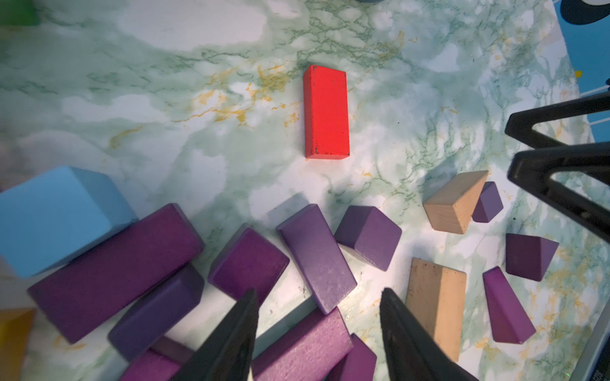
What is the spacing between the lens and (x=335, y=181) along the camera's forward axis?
166 millimetres

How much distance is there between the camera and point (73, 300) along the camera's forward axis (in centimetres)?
9.4

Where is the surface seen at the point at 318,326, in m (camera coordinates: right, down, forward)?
(0.002, 0.088, 0.135)

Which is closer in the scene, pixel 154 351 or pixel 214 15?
pixel 154 351

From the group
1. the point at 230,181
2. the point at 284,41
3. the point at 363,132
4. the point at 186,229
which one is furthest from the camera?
the point at 363,132

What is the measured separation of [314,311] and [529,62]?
0.428 m

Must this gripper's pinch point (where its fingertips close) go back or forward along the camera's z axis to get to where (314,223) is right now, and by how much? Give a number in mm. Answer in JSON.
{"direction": "forward", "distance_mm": 45}

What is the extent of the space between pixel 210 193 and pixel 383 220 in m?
0.112

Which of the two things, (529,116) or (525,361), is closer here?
(529,116)

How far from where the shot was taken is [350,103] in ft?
0.585

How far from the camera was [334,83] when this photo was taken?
15.6cm

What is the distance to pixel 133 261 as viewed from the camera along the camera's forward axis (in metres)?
0.102

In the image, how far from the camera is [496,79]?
0.268 meters

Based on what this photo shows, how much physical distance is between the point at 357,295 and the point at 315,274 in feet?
0.164

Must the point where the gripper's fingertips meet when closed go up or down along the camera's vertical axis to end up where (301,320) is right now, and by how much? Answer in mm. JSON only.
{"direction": "down", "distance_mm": 39}

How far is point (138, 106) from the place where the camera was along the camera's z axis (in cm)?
12.1

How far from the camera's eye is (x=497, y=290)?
216 mm

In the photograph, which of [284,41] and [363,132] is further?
[363,132]

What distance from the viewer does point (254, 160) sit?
0.144 m

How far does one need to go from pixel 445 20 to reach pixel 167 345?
356 millimetres

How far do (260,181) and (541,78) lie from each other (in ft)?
1.439

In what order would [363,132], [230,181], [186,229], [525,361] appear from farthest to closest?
1. [525,361]
2. [363,132]
3. [230,181]
4. [186,229]

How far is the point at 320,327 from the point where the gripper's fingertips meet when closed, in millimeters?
55

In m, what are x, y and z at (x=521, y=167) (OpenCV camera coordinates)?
(0.099, -0.005, 0.103)

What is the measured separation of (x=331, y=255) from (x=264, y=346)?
6.8 centimetres

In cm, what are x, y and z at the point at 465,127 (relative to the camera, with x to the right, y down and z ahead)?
(16.4, -5.2, 23.4)

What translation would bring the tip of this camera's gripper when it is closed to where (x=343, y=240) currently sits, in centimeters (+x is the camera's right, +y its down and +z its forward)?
(1.9, -1.1, 5.1)
